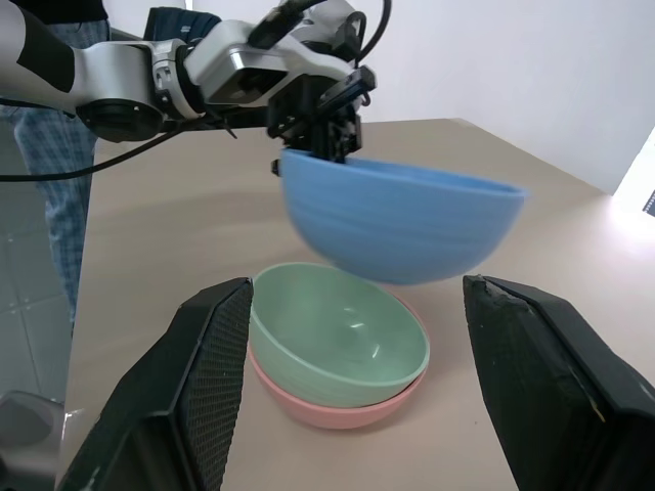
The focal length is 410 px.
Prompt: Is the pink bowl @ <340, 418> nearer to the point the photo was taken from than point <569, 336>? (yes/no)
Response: No.

